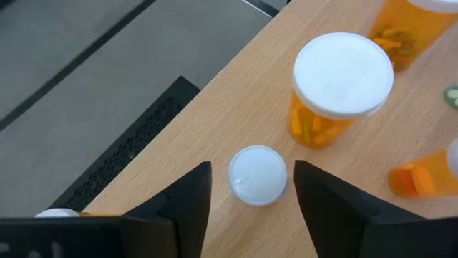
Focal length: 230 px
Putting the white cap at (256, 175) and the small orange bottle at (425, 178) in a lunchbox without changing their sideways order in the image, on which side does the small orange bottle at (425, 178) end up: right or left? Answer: Right
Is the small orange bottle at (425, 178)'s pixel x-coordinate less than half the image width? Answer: No
